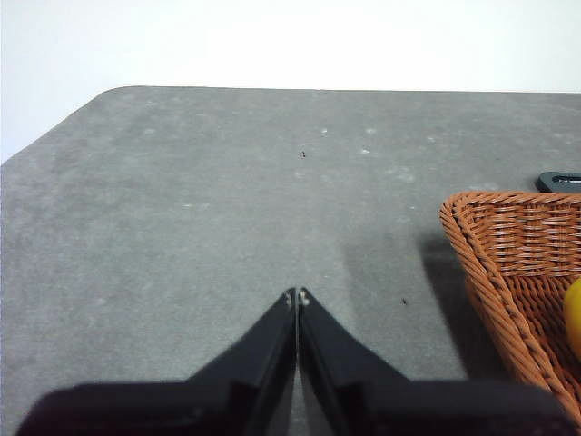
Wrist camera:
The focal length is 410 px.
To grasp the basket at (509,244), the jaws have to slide right.
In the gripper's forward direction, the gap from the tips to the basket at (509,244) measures 6.5 inches.
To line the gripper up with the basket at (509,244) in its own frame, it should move 6.2 inches to the right and 2.1 inches down.
